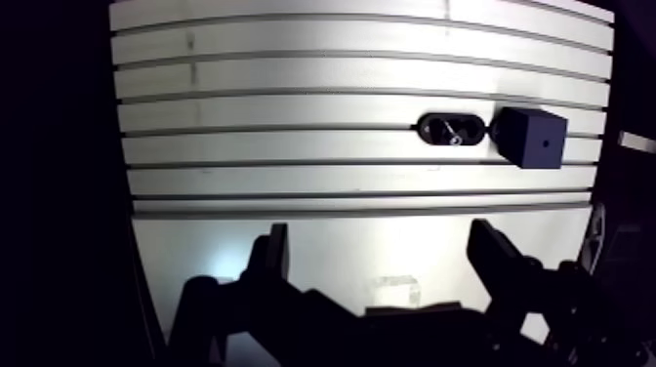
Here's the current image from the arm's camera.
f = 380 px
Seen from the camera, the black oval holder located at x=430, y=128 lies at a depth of 493 millimeters.
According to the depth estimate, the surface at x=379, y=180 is 532 millimeters from the camera.
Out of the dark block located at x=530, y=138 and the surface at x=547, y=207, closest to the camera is the dark block located at x=530, y=138.
